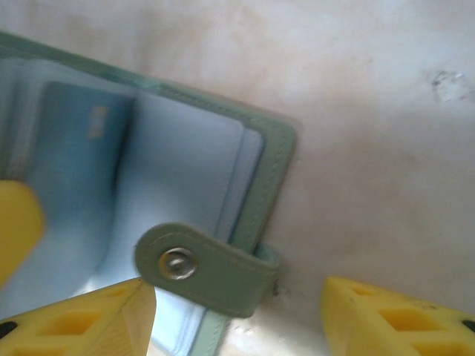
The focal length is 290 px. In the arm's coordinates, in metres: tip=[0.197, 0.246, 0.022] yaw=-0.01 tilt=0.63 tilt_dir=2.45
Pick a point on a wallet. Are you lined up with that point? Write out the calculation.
Wallet: pixel (154, 176)
Where the gripper would land, going straight down: (239, 291)
Error right in the image ~ -0.036 m
Error up in the image ~ 0.037 m
Image right, in the arm's axes = (cos(yaw), sin(yaw)) = (cos(-0.01), sin(-0.01)) = (1.000, -0.010)
Image up, in the arm's axes = (-sin(yaw), cos(yaw)) = (0.010, 1.000)
Move = error right * image right + error up * image up = -0.036 * (1.000, -0.010) + 0.037 * (0.010, 1.000) = (-0.036, 0.037) m
New position = tip + move = (0.197, 0.246) + (-0.036, 0.037) = (0.161, 0.283) m
Distance to move = sqrt((-0.036)**2 + 0.037**2) = 0.052 m
Lined up (within 0.02 m)? 0.052 >= 0.02, so no
